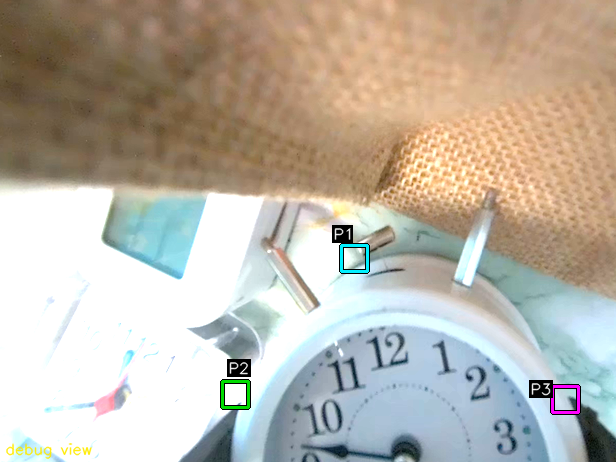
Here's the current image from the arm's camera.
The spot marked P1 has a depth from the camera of 0.12 m.
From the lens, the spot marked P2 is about 0.12 m away.
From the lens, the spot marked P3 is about 0.06 m away.
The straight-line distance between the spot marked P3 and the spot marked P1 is 0.07 m.
